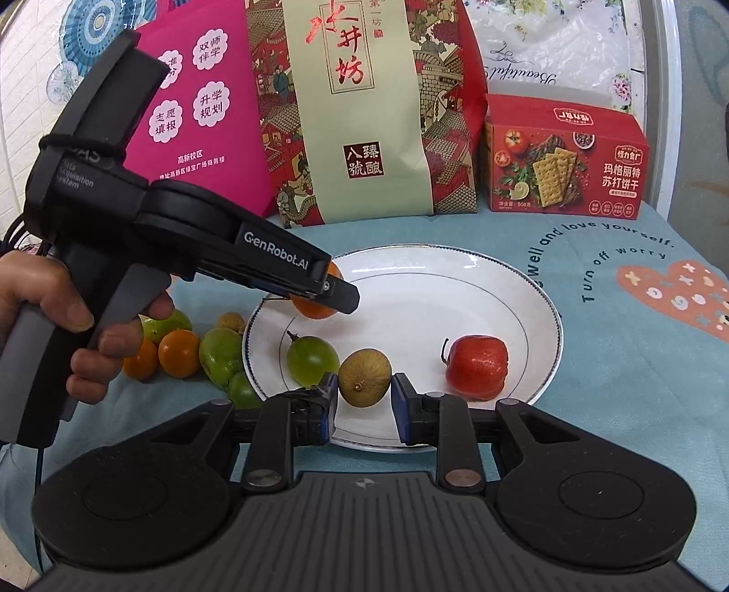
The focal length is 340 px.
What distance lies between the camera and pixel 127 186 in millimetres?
95

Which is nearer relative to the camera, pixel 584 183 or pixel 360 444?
pixel 360 444

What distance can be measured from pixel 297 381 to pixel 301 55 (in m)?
0.332

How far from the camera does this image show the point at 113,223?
9.7cm

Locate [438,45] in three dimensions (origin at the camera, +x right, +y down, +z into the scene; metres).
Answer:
(0.082, -0.279, 0.297)

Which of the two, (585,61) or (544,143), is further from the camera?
(585,61)

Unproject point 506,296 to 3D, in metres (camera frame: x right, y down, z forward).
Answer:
(0.103, 0.000, 0.234)

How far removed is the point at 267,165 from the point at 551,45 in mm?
474

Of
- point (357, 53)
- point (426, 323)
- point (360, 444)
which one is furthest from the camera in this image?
point (357, 53)

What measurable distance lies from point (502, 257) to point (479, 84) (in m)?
0.225

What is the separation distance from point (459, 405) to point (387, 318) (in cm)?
16.0

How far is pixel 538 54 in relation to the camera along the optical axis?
1.252ft

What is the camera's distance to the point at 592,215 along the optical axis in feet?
1.178

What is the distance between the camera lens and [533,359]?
17.6cm

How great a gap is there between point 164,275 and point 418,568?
5.84 inches

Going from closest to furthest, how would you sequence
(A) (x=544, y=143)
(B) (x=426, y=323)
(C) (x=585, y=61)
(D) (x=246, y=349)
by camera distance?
(D) (x=246, y=349), (B) (x=426, y=323), (A) (x=544, y=143), (C) (x=585, y=61)

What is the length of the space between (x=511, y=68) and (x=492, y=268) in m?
0.390

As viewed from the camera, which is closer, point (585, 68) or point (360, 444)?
point (360, 444)

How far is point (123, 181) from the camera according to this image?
0.094 metres

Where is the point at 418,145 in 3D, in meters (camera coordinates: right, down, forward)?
(0.058, -0.166, 0.347)

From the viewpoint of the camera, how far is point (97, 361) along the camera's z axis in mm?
123

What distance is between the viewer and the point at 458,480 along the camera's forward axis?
0.182 ft

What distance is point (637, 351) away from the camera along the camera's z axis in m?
0.181
